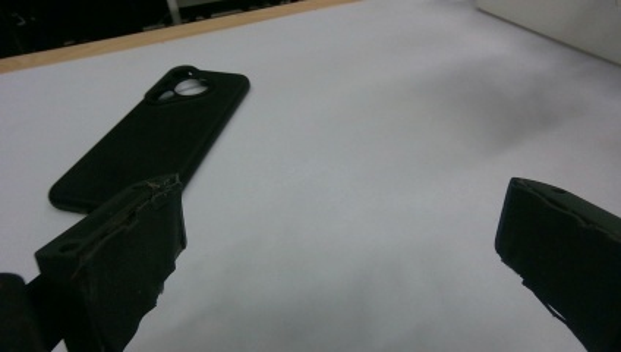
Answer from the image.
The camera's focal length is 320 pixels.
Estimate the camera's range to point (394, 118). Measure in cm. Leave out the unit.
25.6
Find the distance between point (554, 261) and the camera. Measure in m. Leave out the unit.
0.072
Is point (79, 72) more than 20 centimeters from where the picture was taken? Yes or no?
Yes
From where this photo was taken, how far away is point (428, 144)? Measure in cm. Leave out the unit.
23.3
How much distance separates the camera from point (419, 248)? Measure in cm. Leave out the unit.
17.3
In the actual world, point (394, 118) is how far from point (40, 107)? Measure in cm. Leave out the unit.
29.6
